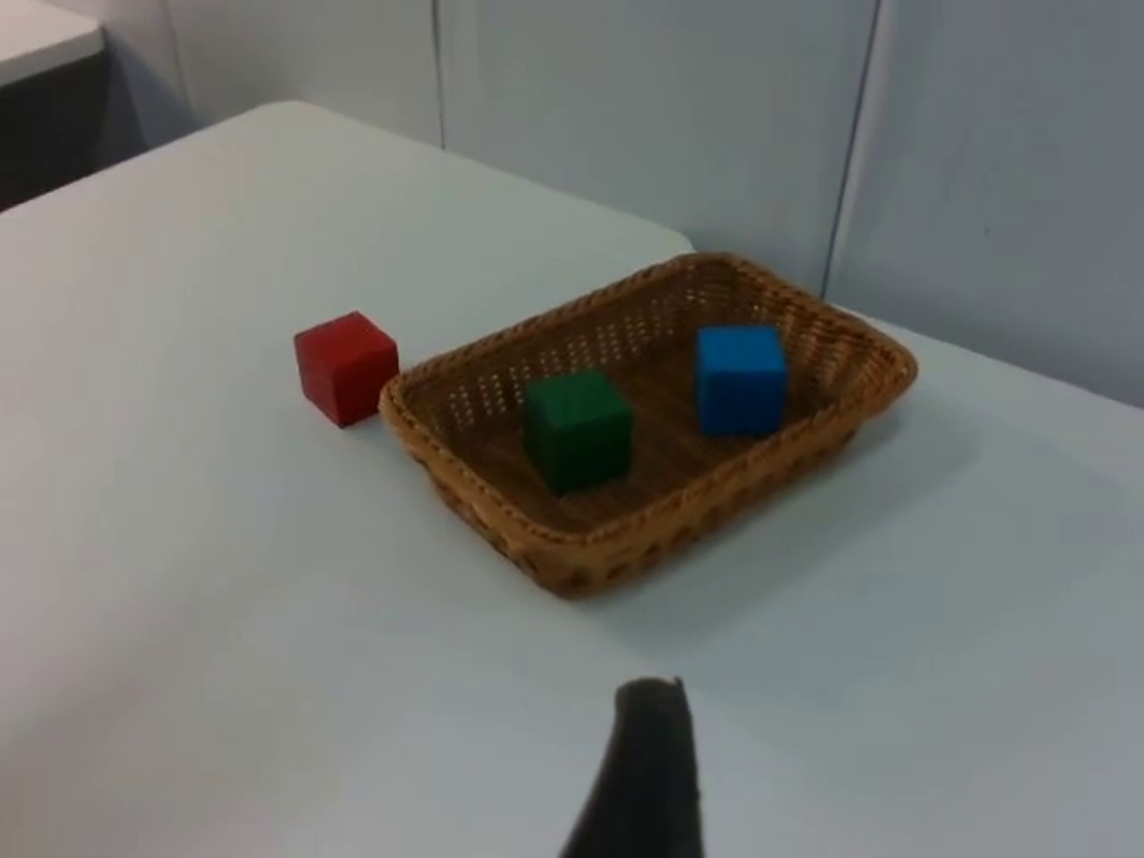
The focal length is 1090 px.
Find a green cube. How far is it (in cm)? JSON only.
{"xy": [576, 428], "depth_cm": 61.5}
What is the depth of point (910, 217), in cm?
78.9
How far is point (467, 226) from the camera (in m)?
0.927
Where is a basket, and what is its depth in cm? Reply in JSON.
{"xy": [626, 546], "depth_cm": 54.2}
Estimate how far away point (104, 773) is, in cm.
50.9
